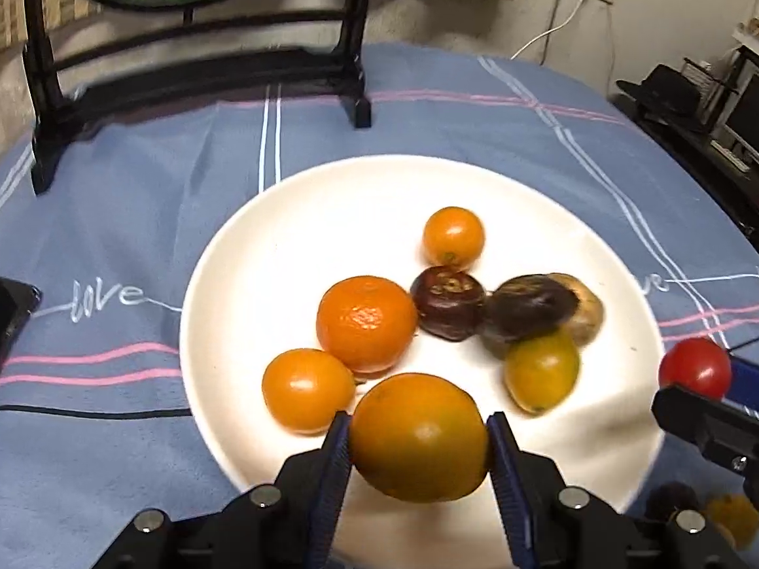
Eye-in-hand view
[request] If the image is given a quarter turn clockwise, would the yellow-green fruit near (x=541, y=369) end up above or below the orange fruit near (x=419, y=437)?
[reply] Below.
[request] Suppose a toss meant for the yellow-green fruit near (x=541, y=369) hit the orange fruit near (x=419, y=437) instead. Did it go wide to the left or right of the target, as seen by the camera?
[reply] Left.
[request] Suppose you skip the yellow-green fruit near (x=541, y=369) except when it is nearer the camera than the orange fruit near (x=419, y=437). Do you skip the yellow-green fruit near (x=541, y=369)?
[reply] Yes.
